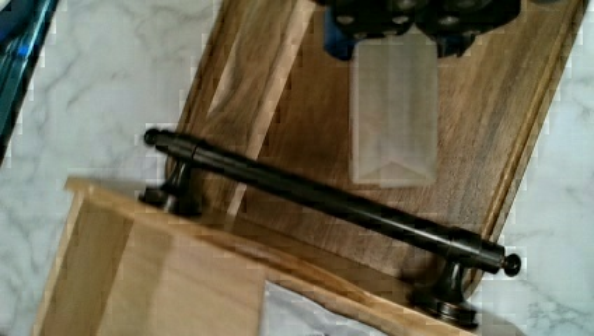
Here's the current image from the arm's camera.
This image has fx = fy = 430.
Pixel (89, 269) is 7.1 centimeters above the work surface.
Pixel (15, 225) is 0.0 centimeters above the work surface.
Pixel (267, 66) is 1.6 centimeters above the work surface.
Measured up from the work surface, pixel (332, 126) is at 1.5 centimeters.
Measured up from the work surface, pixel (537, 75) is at 1.7 centimeters.
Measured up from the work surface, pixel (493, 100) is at 1.7 centimeters.
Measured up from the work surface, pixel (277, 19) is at 1.6 centimeters.
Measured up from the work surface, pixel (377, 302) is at 11.6 centimeters.
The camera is 41.5 centimeters above the work surface.
